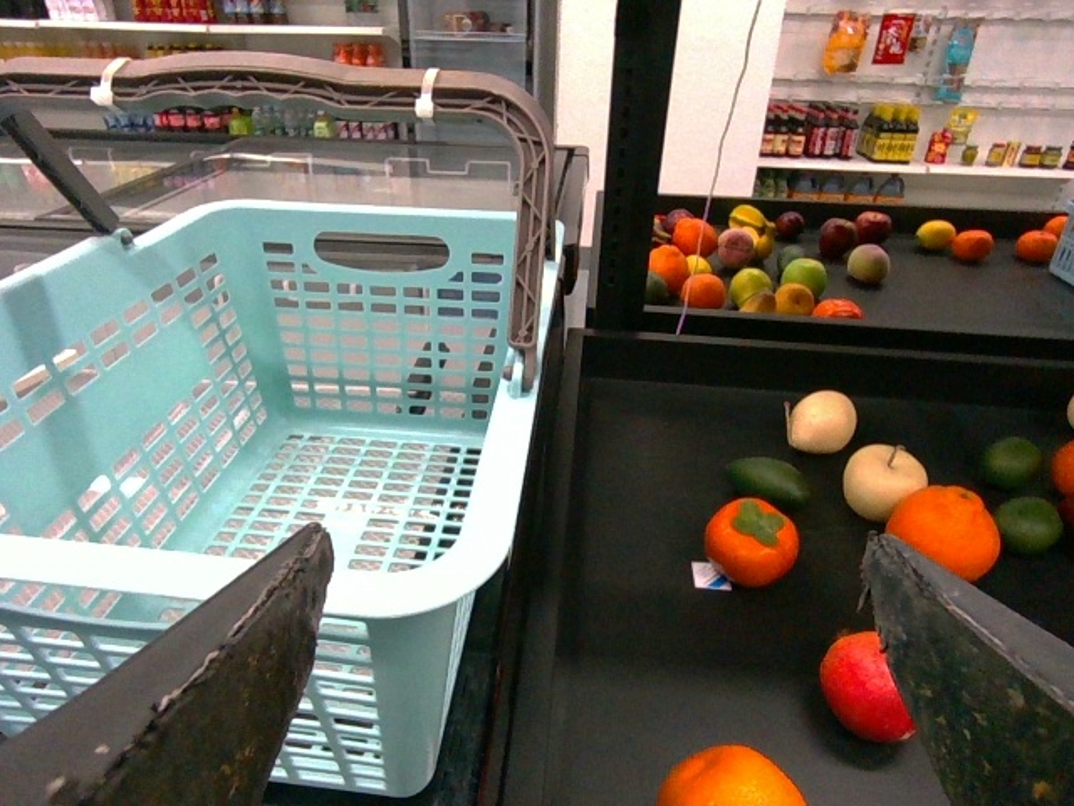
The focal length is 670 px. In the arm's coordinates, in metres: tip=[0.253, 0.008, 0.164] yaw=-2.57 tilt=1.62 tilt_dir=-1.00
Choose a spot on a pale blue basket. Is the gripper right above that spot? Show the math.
Pale blue basket: at (213, 387)
Where the gripper would land: below the picture
Offset right in the picture ≈ -0.231 m
Offset up in the picture ≈ 0.346 m
Picture right, in the arm's axes = (cos(yaw), sin(yaw)) = (cos(-2.57), sin(-2.57)) = (-0.841, -0.541)
Picture up, in the arm's axes = (-sin(yaw), cos(yaw)) = (0.541, -0.841)
Move = offset right × picture right + offset up × picture up = -0.231 × (-0.841, -0.541) + 0.346 × (0.541, -0.841) = (0.381, -0.166) m
Goal = tip + move = (0.253, 0.008) + (0.381, -0.166) = (0.634, -0.158) m
Distance to move = √(0.381² + (-0.166)²) = 0.416 m
Lined up (within 0.02 m)? 0.416 ≥ 0.02, so no
